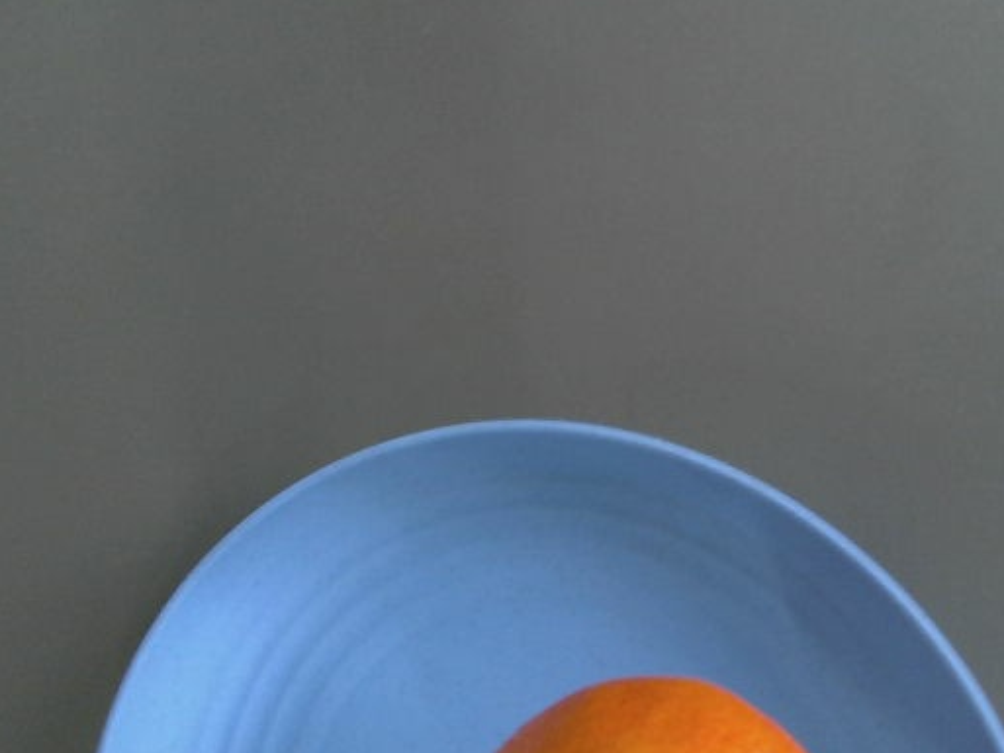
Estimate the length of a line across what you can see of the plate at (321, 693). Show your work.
True size ≈ 18.8 cm
Opposite edges: (147, 635), (940, 635)
Size in the image = 940 − 147 = 793 px
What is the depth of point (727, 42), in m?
0.239
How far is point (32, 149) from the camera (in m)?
0.277
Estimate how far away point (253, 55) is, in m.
0.265
